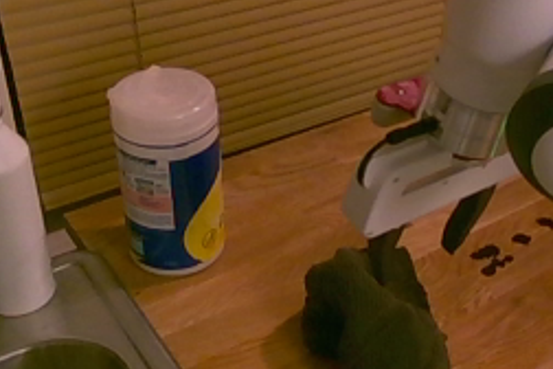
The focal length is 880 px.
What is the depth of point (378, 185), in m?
0.664
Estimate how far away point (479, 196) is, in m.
0.791
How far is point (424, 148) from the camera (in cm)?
67.9
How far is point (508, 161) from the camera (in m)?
0.764
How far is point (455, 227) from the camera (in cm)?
82.7
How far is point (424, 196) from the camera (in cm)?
70.9
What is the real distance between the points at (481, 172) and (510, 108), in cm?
10.7
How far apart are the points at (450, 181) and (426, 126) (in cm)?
6.9
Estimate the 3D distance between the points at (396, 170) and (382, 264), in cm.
14.2
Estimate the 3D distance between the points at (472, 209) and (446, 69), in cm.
19.0
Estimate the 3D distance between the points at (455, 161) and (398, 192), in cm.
5.5
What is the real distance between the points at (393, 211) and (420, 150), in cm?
5.6
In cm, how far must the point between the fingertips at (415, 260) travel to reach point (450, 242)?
4.1
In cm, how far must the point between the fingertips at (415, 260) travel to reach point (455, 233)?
4.5
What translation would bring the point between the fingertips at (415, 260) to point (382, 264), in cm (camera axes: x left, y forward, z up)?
2.9, -5.0, 0.3
